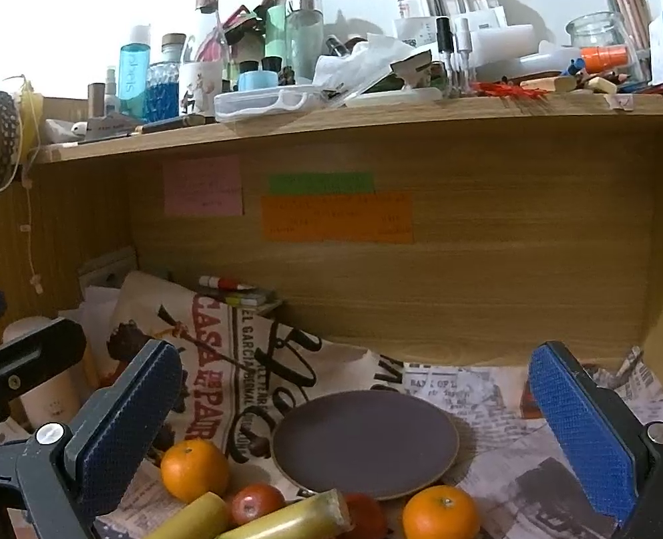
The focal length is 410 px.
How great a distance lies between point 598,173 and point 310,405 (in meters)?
0.446

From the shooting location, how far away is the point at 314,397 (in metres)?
0.511

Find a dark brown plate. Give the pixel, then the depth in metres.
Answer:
[366, 443], 0.423 metres

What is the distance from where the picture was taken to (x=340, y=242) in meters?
0.539

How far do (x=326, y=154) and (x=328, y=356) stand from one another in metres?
0.256

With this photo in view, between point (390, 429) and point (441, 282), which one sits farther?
point (441, 282)

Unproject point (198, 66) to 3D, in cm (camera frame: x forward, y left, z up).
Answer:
(34.0, 12.8, 18.8)

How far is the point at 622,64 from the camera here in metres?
0.229

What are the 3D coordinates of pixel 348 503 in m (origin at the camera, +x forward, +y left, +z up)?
(0.291, -0.011, -0.187)

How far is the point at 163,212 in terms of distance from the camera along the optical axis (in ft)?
2.029

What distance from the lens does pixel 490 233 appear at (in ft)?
1.552

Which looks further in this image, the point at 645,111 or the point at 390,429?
the point at 390,429

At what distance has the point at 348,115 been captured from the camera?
27.9 cm

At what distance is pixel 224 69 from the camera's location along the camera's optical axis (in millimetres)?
357

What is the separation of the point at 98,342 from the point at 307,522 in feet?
1.328

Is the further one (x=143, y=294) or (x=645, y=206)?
(x=143, y=294)

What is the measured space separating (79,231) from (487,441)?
2.013 feet

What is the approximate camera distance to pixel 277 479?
0.378 meters
